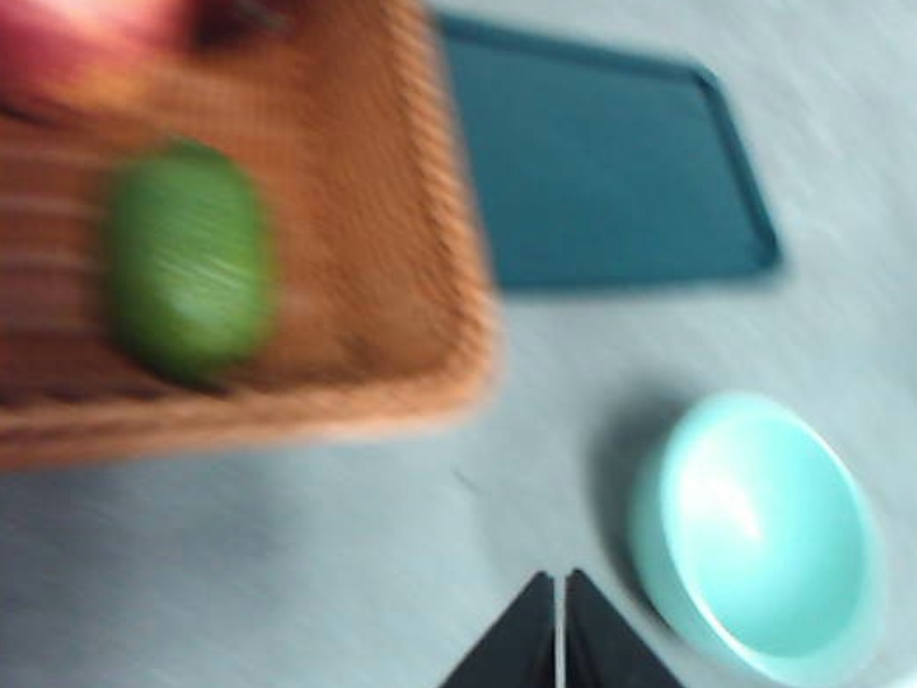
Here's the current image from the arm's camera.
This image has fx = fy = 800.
gripper advance needed to reach the green avocado ... 14 centimeters
end effector line-up move for the green avocado ... 12 centimeters left, then 3 centimeters up
